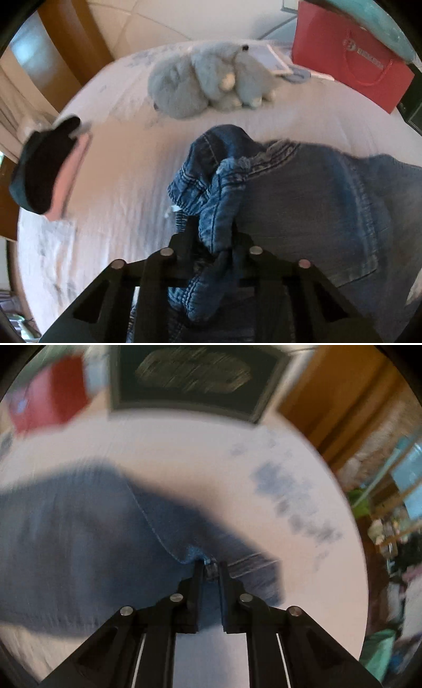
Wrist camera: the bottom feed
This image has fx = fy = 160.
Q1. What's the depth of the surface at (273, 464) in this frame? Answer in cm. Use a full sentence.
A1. Along the camera's viewing axis, the surface at (273, 464) is 22 centimeters out.

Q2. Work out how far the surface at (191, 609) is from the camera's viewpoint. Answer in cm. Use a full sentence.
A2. The surface at (191, 609) has a depth from the camera of 7 centimeters.

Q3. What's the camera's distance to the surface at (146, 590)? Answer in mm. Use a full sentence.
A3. The range from the camera to the surface at (146, 590) is 119 millimeters.

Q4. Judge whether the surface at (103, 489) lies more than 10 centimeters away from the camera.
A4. Yep.

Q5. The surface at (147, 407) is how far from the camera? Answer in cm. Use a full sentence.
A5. Seen from the camera, the surface at (147, 407) lies at a depth of 21 centimeters.

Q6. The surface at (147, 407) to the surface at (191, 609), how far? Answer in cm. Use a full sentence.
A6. The vector from the surface at (147, 407) to the surface at (191, 609) has a length of 29 centimeters.

